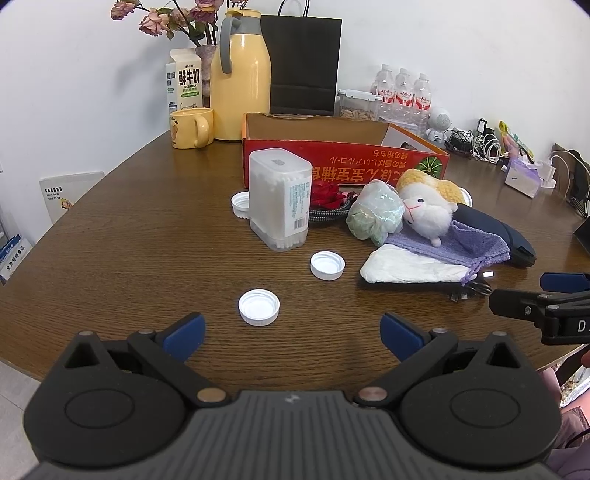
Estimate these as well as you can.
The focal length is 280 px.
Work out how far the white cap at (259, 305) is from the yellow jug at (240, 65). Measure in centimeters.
approx. 50.8 cm
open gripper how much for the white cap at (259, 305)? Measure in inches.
approx. 1.2 in
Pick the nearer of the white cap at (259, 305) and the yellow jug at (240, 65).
the white cap
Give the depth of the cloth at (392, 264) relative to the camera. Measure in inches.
approx. 8.9 in
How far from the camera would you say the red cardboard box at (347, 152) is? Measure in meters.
approx. 0.358 m
